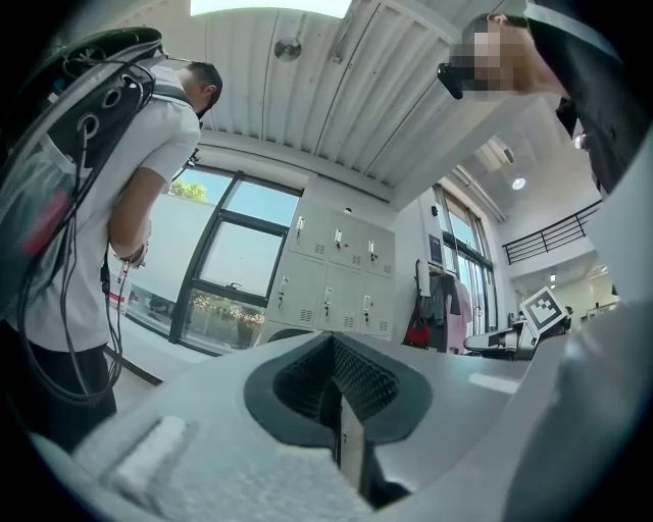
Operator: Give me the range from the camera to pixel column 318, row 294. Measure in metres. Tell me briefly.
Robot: 0.95 meters or so.
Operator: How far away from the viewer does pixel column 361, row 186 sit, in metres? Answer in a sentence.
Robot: It's roughly 1.96 meters from the lens.
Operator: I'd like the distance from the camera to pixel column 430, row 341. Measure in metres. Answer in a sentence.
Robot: It's 1.40 meters away.
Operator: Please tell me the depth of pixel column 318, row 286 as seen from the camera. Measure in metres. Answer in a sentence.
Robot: I'd say 0.97 meters.
